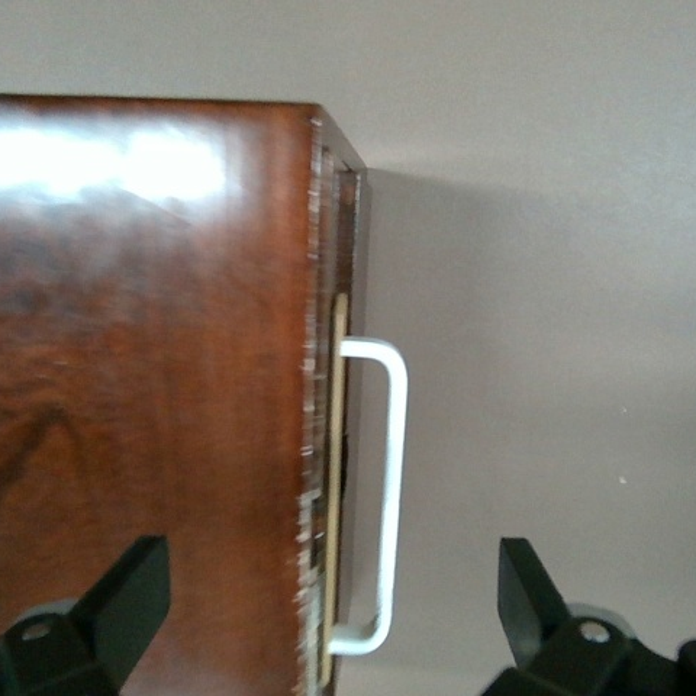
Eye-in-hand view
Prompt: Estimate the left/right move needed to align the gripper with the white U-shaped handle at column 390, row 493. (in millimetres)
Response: 21 millimetres to the right.

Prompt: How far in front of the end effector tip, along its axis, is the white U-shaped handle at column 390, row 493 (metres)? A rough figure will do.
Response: 0.12 metres.

